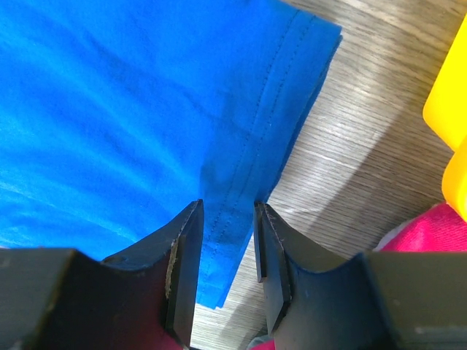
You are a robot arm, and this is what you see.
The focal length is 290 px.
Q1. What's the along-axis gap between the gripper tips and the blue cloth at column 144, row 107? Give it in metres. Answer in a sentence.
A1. The blue cloth at column 144, row 107 lies ahead of the gripper tips, along the gripper axis, by 0.027 metres.

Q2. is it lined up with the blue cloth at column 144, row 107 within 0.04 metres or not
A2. no

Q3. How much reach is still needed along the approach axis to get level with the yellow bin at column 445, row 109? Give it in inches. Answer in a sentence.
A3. Ignoring sideways offset, the yellow bin at column 445, row 109 is ahead of the fingertips along the gripper's pointing direction by 0.3 inches.

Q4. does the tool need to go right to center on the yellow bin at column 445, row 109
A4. yes

